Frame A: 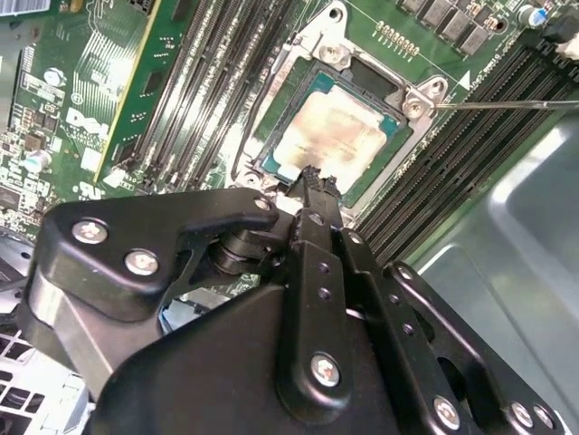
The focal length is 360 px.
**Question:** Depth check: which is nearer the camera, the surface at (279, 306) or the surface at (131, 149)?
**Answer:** The surface at (279, 306).

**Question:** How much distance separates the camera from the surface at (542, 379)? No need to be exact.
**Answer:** Approximately 13 cm.

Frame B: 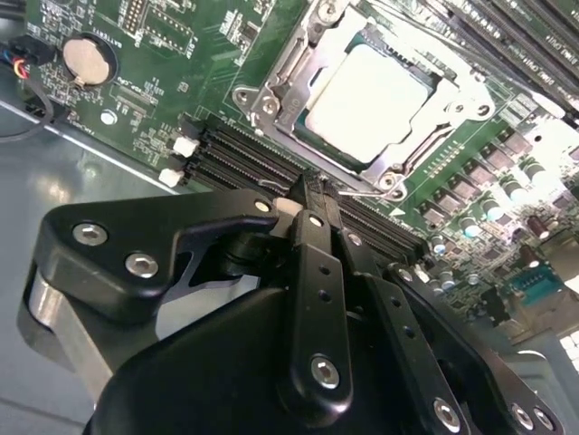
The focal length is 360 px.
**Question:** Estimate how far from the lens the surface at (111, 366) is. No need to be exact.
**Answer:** Approximately 6 cm.

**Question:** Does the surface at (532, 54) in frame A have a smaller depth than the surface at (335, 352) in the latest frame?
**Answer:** No.

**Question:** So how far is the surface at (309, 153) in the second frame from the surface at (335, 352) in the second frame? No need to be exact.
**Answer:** Approximately 13 cm.

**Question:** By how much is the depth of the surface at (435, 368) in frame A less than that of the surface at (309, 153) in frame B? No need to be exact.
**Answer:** 10 cm.

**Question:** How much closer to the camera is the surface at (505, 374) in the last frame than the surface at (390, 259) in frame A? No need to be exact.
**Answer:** 13 cm.

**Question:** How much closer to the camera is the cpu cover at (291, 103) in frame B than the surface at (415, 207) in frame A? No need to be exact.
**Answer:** 4 cm.

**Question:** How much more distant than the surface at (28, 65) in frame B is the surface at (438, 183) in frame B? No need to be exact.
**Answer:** Approximately 3 cm.

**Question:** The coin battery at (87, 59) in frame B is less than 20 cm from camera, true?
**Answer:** Yes.

